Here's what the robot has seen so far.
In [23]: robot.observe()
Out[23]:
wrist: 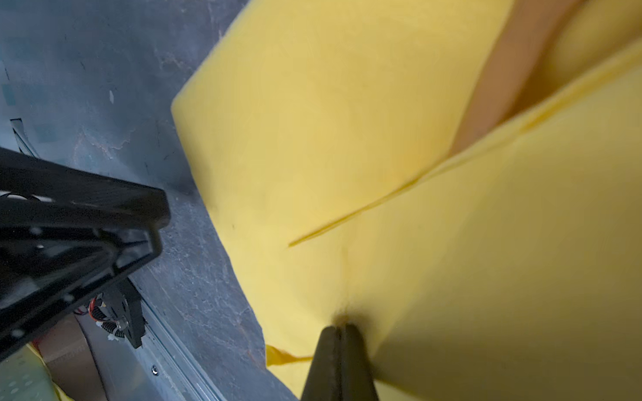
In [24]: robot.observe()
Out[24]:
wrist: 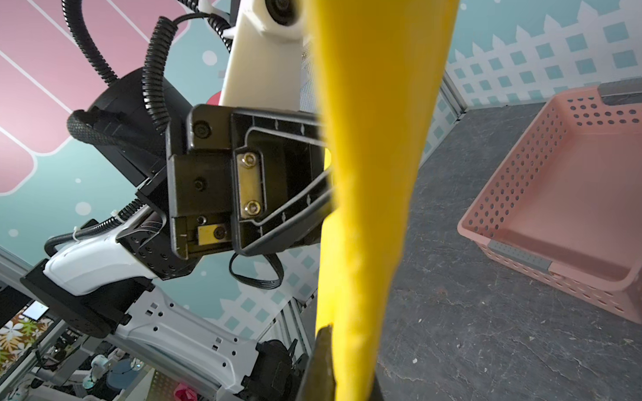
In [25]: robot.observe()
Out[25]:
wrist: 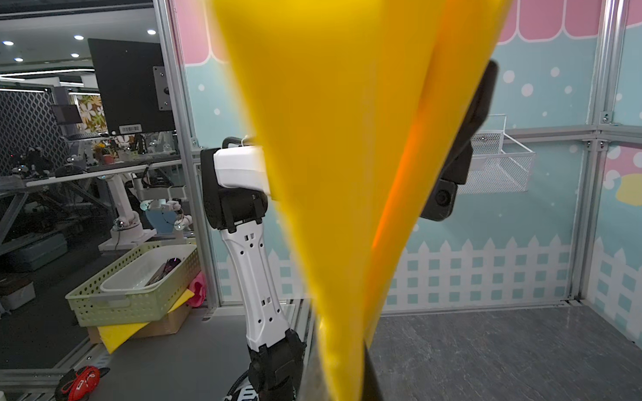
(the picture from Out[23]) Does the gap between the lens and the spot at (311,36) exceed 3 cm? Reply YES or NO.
YES
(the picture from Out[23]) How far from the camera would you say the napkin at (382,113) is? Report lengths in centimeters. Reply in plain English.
Roughly 6.2 cm.
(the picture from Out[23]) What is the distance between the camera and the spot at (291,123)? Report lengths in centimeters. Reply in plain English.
About 8.2 cm from the camera.
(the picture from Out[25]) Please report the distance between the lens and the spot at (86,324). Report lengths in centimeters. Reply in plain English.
I'd say 74.9 cm.
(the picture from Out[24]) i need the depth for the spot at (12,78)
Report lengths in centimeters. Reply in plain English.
That's 60.0 cm.
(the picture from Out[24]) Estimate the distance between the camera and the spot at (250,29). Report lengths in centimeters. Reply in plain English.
14.9 cm, roughly.
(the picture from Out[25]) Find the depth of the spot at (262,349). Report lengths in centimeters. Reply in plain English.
Roughly 48.4 cm.
